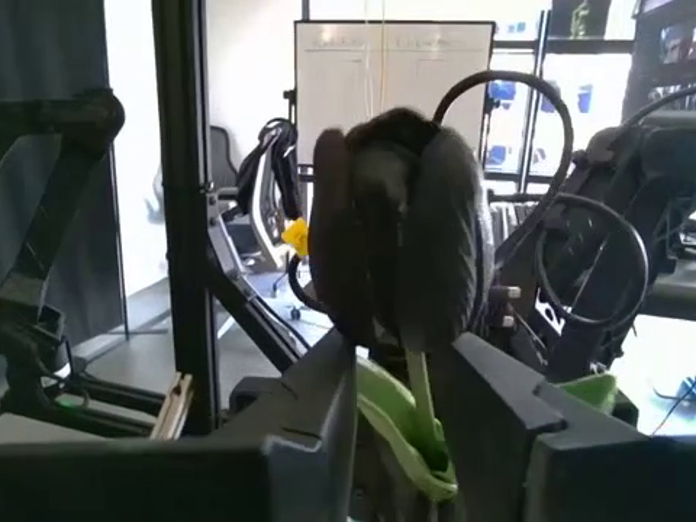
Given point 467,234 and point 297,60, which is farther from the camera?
point 297,60

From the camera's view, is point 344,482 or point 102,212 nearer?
point 344,482

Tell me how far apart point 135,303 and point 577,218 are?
284.1 cm

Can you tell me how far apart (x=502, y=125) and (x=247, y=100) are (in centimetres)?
176.6

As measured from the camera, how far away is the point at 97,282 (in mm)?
2408

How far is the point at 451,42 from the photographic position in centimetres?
264.3

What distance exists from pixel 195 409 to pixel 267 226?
6.467 feet

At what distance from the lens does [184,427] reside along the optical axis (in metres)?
0.50

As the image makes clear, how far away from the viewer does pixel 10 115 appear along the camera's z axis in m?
0.53

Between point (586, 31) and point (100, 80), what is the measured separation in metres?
2.74

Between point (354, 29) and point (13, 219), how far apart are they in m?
2.02

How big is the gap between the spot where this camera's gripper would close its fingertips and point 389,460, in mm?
83

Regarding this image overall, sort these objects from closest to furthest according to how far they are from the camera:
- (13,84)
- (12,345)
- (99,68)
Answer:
(12,345)
(13,84)
(99,68)

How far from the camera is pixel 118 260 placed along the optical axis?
247.6 centimetres

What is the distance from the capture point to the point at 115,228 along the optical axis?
242.6 centimetres

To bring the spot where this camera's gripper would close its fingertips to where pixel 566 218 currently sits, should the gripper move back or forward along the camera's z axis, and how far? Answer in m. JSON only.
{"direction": "forward", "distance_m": 0.243}

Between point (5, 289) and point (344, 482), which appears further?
point (5, 289)

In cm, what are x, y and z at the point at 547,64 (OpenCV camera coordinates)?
(126.7, -124.6, 292.7)

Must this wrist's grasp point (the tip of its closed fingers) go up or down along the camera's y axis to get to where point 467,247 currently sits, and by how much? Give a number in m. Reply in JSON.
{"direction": "up", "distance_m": 0.021}

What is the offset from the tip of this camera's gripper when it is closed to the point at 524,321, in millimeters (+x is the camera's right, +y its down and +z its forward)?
(114, 25, 226)

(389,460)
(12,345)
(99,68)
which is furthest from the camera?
(99,68)

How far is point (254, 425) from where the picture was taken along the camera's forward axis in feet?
0.20

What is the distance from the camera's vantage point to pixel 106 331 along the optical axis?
2502mm

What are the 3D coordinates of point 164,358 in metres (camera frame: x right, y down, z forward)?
(-0.915, 0.490, 2.365)

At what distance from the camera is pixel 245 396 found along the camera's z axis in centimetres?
22.3

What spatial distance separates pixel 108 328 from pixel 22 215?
0.75 metres

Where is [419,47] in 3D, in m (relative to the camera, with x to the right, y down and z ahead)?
(0.415, -1.230, 2.679)
